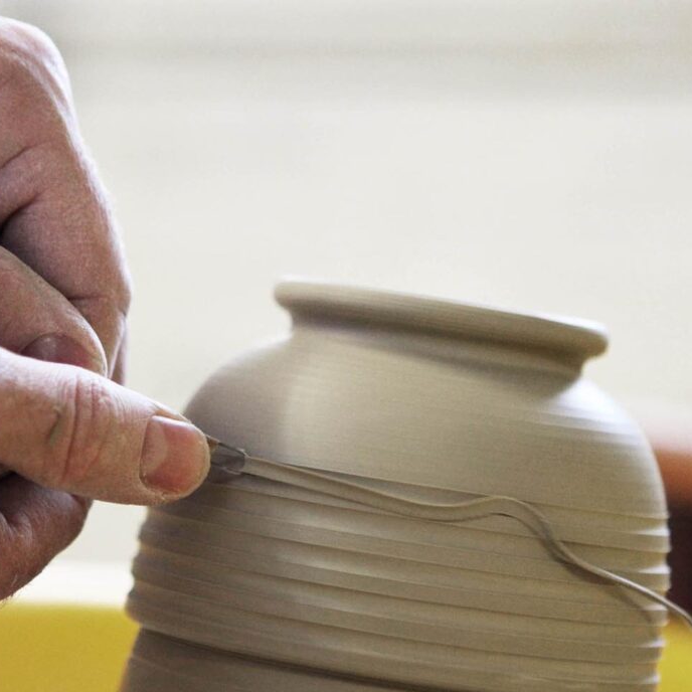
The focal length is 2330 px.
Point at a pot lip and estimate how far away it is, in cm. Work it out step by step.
Position in the image: (442, 316)
Edge pixels: (275, 292), (606, 341)
Span in pixels = √((606 - 275)² + (341 - 292)²) = 335 px
True span ≈ 6.9 cm
Distance = focal length × true span / span in pixels = 2330 × 6.9 / 335 = 48.0 cm
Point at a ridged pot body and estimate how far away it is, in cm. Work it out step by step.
Position in the image: (409, 567)
Edge pixels: (150, 514), (665, 539)
Span in pixels = √((665 - 150)² + (539 - 514)²) = 516 px
True span ≈ 10.5 cm
Distance = focal length × true span / span in pixels = 2330 × 10.5 / 516 = 47.4 cm
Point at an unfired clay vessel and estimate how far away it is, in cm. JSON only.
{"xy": [401, 623], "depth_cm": 46.2}
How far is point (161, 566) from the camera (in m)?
0.489
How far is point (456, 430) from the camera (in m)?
0.472
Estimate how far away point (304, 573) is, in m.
0.466
